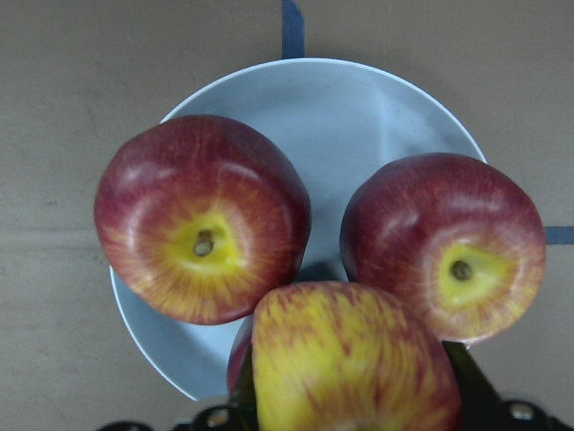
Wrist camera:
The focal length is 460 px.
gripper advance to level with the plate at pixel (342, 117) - 0.060 m.
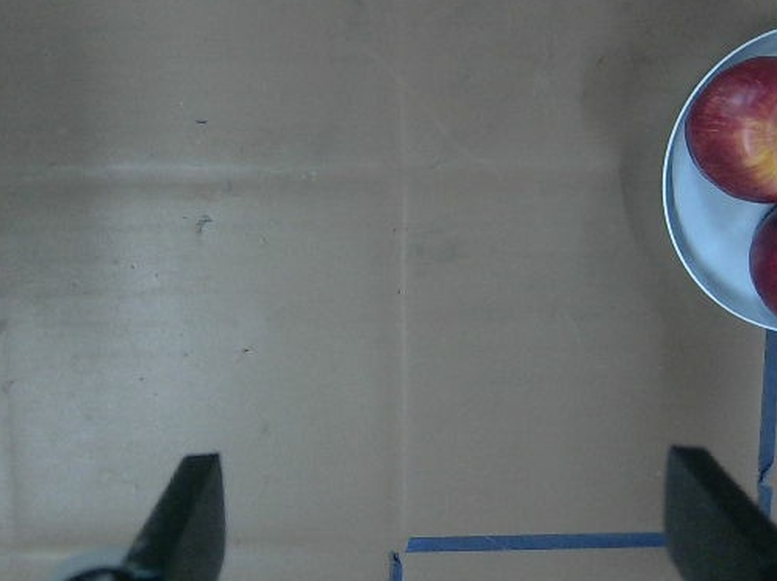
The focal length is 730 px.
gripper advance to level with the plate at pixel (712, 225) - 0.278 m.
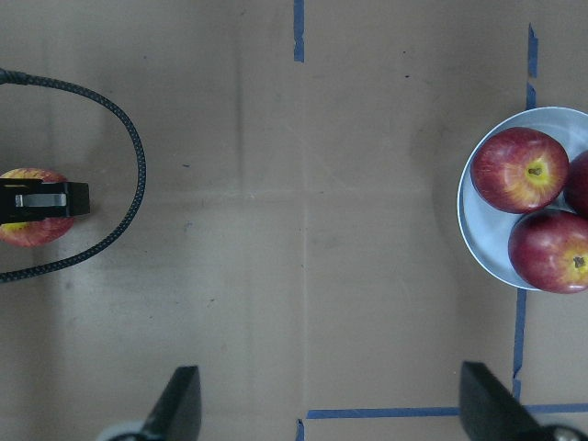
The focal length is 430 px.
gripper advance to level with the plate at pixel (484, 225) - 0.279 m.
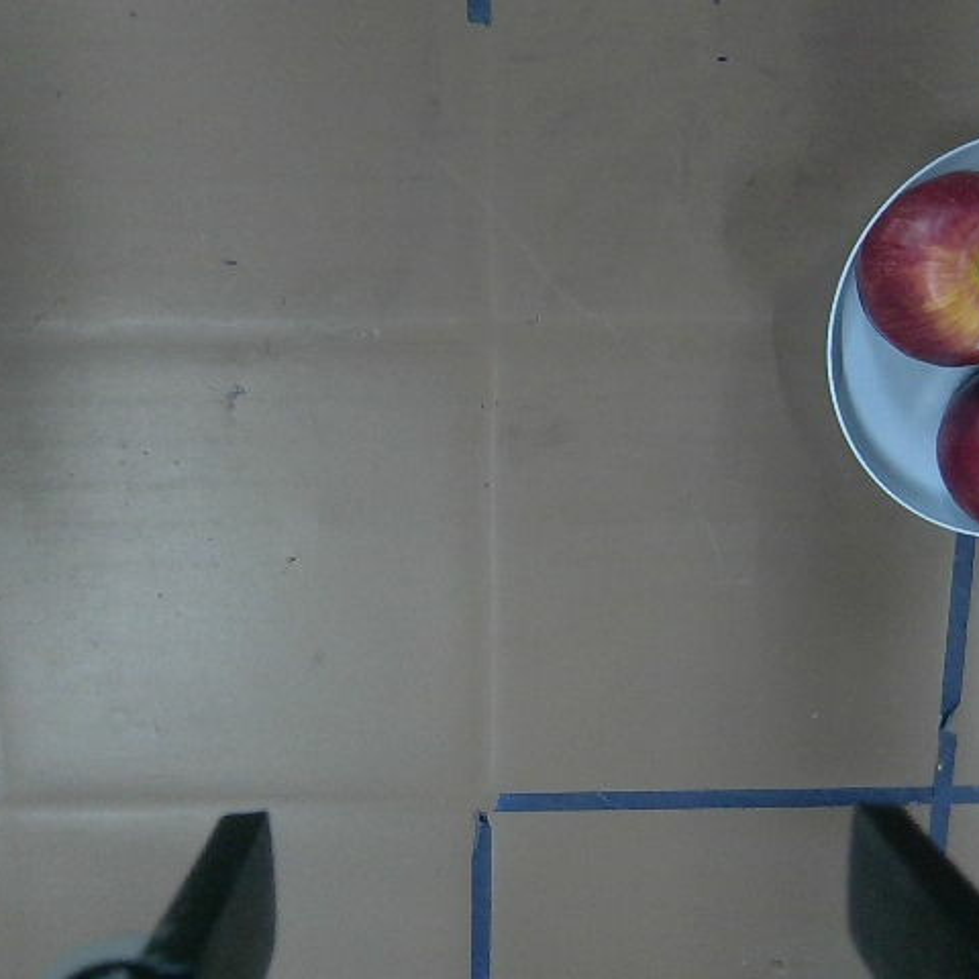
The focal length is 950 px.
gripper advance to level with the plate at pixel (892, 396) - 0.290 m.
